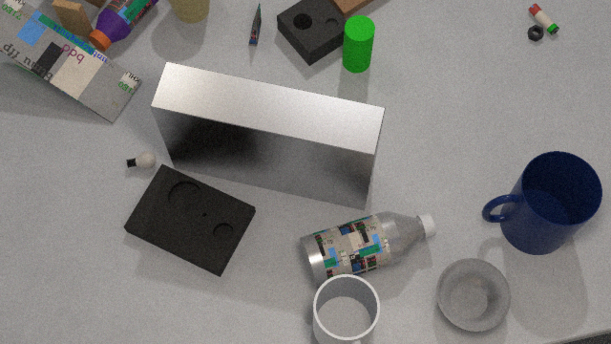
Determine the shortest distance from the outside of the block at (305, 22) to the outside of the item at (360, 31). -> 1.2 cm
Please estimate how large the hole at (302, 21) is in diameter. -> 2.7 cm
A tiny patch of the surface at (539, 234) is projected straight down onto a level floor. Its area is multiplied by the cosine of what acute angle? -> 89°
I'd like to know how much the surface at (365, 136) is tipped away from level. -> 0°
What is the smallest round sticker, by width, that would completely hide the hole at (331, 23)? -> 1.7 cm
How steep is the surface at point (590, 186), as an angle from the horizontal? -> 89°
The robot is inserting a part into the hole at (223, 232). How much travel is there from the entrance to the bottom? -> 1.2 cm
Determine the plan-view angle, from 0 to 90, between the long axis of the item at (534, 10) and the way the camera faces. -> 33°
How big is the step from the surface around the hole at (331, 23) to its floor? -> 0.4 cm
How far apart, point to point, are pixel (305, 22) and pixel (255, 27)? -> 7.9 cm
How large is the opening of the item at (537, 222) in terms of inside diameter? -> 8.9 cm
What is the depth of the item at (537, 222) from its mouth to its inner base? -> 11.2 cm
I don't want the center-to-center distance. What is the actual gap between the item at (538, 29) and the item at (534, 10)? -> 0.5 cm
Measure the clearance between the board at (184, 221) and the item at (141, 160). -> 1.1 cm
